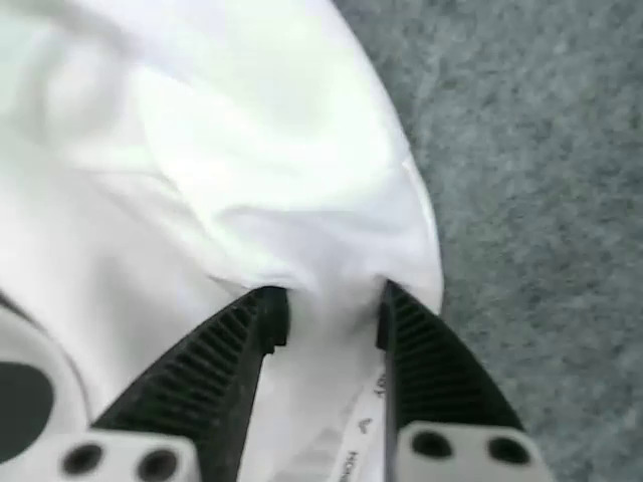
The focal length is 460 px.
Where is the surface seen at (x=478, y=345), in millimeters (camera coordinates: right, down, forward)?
(47, 32, 132)

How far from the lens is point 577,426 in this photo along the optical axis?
0.14m

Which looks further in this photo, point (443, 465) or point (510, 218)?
point (510, 218)

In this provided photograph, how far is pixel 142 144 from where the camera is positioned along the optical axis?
0.415 feet

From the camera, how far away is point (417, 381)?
9.2cm

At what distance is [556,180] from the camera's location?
0.382ft

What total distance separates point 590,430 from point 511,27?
120mm

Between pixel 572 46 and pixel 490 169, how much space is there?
32mm

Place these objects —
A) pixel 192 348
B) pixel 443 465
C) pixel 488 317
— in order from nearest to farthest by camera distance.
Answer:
pixel 443 465, pixel 192 348, pixel 488 317

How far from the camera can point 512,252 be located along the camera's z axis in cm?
12.3

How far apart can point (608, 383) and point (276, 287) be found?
0.332ft

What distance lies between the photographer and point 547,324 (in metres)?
0.13

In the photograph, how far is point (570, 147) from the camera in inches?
4.47

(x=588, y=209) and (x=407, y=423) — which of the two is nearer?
(x=407, y=423)

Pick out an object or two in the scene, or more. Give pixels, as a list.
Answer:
- white shirt (201, 151)

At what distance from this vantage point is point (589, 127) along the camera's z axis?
112 millimetres

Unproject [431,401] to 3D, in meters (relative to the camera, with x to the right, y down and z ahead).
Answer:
(0.022, 0.032, 0.087)
